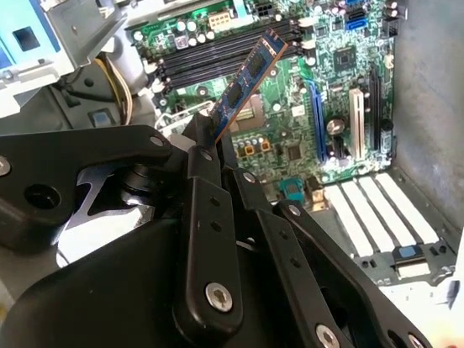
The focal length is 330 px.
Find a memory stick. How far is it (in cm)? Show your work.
Position in the image: (250, 83)
Edge pixels: (213, 126), (278, 36)
Size in the image = sqrt((278 - 213)^2 + (126 - 36)^2) = 111 px
Actual size ≈ 4.5 cm
Depth = focal length * actual size / size in the image = 330 * 4.5 / 111 = 13.4 cm
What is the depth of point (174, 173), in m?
0.108
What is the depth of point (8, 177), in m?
0.069
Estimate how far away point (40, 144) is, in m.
0.082
